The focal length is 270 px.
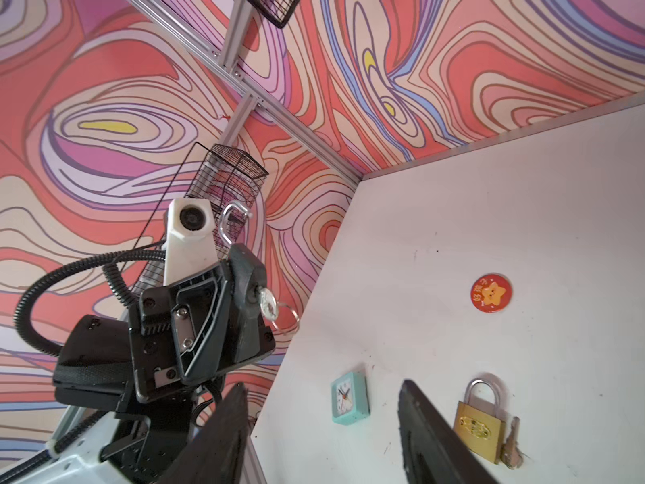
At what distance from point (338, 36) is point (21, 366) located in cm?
85.3

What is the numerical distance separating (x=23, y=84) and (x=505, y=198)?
896 millimetres

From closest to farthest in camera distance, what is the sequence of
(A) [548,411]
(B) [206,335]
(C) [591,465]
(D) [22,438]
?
1. (B) [206,335]
2. (C) [591,465]
3. (A) [548,411]
4. (D) [22,438]

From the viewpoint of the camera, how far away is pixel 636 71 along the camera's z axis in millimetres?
341

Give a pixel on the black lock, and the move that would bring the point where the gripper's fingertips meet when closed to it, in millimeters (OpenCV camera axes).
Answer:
(246,272), offset (-39, -35, 50)

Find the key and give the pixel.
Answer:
(268, 303)

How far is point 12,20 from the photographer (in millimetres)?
509

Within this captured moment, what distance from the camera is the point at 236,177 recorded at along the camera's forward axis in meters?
0.69

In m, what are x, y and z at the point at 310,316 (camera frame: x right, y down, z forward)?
(-0.032, 0.182, 0.703)

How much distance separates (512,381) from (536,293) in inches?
3.96

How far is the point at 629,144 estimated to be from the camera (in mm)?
321

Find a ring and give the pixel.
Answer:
(287, 322)

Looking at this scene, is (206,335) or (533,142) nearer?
(206,335)

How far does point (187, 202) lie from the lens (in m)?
0.23

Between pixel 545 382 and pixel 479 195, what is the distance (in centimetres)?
27.3

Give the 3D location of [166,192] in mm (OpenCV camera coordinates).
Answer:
(-367, -108, 632)

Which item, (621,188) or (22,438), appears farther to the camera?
(22,438)

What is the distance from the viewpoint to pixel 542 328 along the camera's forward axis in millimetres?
306

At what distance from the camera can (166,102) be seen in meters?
0.63

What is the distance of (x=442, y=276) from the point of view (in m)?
0.44
